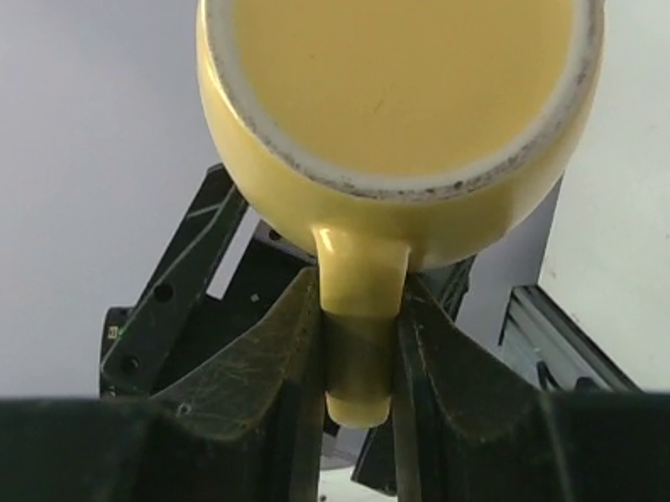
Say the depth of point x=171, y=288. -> Roughly 0.277 m.
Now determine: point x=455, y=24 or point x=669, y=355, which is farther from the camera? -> Point x=669, y=355.
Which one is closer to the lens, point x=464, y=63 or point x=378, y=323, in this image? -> Point x=464, y=63.
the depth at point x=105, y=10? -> Roughly 0.671 m.
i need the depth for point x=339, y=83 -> Roughly 0.094 m.
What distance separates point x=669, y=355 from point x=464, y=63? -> Roughly 0.582 m.
